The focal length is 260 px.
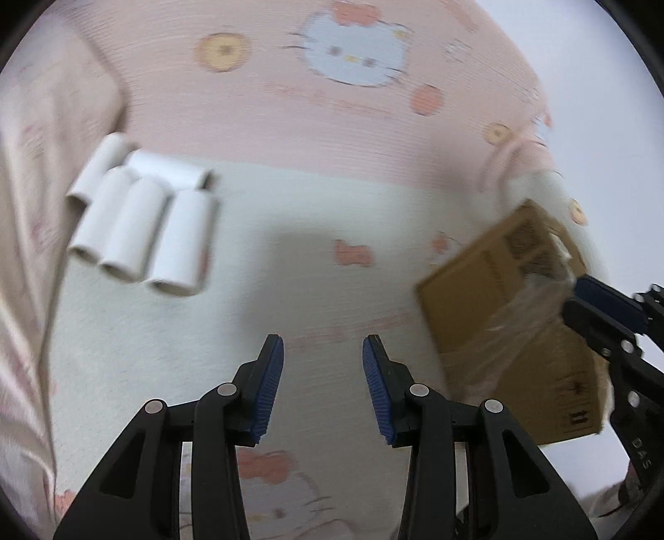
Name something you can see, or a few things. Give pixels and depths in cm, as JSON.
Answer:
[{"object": "bed sheet", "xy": [290, 257], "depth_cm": 26.7}]

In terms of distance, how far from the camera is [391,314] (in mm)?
287

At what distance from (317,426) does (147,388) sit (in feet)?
0.49

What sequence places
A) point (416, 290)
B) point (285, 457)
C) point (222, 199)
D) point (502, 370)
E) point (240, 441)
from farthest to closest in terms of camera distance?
1. point (416, 290)
2. point (222, 199)
3. point (502, 370)
4. point (285, 457)
5. point (240, 441)

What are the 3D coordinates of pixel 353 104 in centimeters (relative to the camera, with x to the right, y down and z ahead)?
(4.0, -27.5, 33.7)

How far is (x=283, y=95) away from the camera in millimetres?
294

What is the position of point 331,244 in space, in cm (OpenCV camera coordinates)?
(0.4, -3.8, 29.8)

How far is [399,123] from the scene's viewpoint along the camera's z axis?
0.38 m

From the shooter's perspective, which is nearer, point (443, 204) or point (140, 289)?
point (140, 289)

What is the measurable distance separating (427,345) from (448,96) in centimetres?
44.0

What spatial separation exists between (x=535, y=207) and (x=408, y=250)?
0.20 metres

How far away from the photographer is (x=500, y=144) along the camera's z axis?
1.391 feet

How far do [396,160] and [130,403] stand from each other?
0.51 metres

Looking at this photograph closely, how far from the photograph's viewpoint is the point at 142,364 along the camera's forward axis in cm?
16.1

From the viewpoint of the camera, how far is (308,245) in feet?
0.93

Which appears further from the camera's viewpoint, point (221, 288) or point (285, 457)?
point (221, 288)

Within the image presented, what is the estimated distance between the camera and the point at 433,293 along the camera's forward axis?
0.29 m

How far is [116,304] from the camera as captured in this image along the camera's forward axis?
16.8cm
